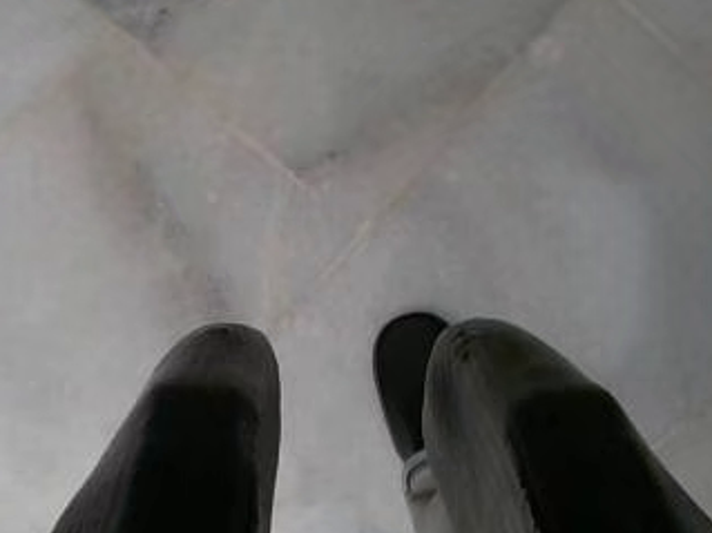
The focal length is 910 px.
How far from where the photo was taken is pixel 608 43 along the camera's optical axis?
2.188ft

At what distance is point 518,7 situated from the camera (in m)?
0.671

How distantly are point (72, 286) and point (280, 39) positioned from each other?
0.807 ft

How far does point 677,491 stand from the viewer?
0.238ft

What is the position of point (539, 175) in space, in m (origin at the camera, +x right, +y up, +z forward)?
(0.130, 0.065, 0.668)

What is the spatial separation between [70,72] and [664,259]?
0.462m

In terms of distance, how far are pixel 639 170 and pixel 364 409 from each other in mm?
261

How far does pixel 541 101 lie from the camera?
668mm

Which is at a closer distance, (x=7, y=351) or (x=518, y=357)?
(x=518, y=357)

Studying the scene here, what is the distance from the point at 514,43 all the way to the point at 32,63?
366 millimetres

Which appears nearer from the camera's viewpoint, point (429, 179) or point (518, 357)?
point (518, 357)

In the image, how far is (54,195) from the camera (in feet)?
2.262

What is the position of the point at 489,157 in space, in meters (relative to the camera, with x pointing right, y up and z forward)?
(0.096, 0.079, 0.670)

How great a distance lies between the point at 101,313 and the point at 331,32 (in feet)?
0.900

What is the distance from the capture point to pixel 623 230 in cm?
66.4

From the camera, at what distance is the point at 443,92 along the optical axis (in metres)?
0.673

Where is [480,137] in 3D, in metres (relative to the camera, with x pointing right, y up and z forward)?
(0.089, 0.093, 0.670)

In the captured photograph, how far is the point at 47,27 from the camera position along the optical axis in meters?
0.692

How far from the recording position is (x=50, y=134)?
691 mm

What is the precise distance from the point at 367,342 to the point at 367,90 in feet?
0.609

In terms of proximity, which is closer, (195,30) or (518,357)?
(518,357)
